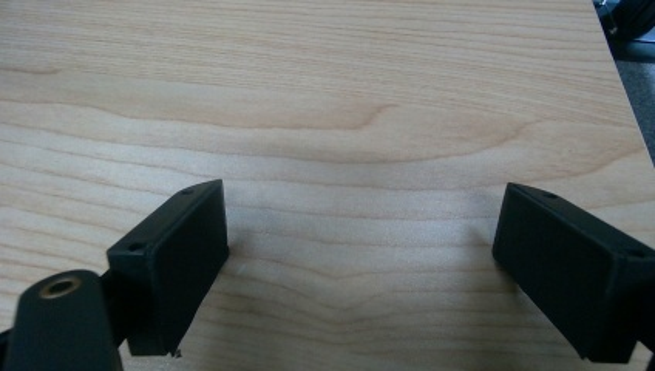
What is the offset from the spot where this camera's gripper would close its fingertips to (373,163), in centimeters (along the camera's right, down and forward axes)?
(0.7, -1.4, 0.3)

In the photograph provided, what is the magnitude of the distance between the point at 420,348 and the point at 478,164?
6.3 cm

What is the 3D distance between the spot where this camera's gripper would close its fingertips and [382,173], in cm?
1.4

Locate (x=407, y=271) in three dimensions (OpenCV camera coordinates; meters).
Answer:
(0.023, 0.025, 0.098)

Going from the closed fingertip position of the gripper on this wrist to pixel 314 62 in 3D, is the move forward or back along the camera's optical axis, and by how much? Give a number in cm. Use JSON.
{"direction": "forward", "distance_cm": 2.6}

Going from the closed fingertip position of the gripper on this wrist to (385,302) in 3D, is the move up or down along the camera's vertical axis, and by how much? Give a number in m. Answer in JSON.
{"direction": "down", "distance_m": 0.026}

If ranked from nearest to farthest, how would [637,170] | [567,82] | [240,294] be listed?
[240,294] → [637,170] → [567,82]

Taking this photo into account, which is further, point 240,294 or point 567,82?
point 567,82

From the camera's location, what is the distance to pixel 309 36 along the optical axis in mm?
146

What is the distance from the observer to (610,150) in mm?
117

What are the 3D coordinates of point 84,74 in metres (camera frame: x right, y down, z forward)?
(-0.099, -0.045, 0.136)

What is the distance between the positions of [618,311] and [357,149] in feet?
0.262

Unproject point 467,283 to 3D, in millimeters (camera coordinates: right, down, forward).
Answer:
(40, 28, 97)

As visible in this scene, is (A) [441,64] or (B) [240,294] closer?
(B) [240,294]

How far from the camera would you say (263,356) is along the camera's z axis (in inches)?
3.47

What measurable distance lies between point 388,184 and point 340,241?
0.084 ft

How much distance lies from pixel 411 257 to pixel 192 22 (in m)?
0.138

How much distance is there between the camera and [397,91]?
0.131 m

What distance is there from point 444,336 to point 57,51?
0.603 feet

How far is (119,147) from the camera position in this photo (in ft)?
0.389

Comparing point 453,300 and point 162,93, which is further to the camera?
point 162,93

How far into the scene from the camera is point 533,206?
0.262 ft

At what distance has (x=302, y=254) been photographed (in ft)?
0.331

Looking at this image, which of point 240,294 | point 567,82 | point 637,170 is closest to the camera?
point 240,294

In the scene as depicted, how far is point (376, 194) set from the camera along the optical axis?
110mm

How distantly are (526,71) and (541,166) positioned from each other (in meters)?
0.045

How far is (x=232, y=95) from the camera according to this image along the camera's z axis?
130 millimetres
